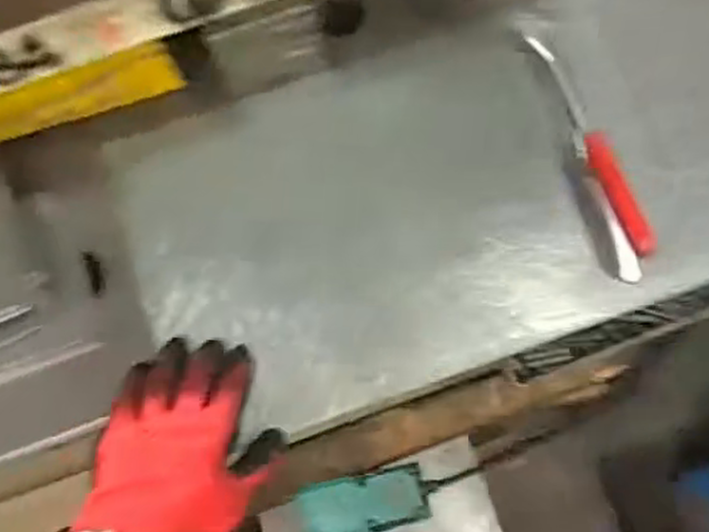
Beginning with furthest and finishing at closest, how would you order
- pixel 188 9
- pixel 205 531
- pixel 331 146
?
pixel 331 146 → pixel 188 9 → pixel 205 531

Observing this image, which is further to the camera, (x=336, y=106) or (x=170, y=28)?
(x=336, y=106)

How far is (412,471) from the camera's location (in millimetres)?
1269

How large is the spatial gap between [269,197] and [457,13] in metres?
0.214

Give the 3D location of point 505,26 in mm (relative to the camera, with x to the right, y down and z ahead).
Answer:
(122, -187, 606)

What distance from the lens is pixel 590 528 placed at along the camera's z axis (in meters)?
1.301

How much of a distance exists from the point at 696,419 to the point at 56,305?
1.323 m

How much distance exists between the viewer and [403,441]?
1242 millimetres

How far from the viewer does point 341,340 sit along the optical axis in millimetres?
549

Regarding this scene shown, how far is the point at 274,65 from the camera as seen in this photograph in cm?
57.8

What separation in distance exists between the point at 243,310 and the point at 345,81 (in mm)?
194

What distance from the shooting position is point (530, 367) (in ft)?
2.584

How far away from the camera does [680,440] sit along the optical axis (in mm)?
1485

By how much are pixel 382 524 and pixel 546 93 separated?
0.851 metres

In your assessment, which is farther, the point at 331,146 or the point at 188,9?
the point at 331,146

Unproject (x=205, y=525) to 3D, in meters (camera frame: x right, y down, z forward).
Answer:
(-0.081, 0.144, 0.413)

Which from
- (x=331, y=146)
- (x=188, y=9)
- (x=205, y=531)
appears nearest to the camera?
(x=205, y=531)

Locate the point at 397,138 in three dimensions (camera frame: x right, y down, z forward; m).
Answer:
(0.035, -0.094, 0.575)

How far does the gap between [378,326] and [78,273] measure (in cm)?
22.4

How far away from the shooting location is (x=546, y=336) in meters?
0.527

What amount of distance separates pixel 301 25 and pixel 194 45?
0.080 meters

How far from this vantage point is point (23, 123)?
0.582 metres

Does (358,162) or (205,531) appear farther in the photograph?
(358,162)
